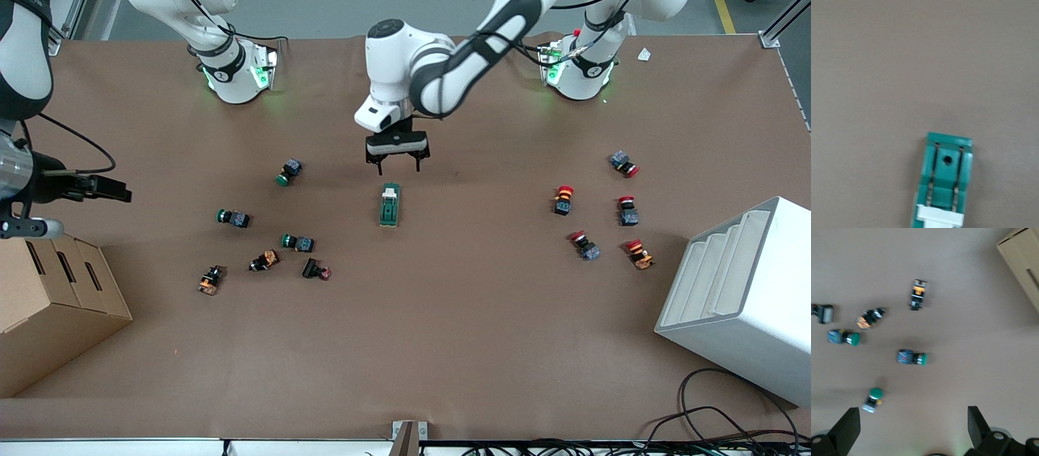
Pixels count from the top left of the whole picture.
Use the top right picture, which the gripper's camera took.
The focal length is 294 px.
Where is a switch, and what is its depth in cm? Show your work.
Pixel: (941, 199)
Opposite edges: (915, 198), (964, 206)
Span in the image = sqrt((964 - 915)^2 + (206 - 198)^2) = 50 px
Actual span ≈ 4.4 cm
Distance = focal length * actual span / span in the image = 294 * 4.4 / 50 = 25.9 cm
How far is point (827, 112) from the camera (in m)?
0.314
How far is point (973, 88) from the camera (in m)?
0.319
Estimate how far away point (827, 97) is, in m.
0.318
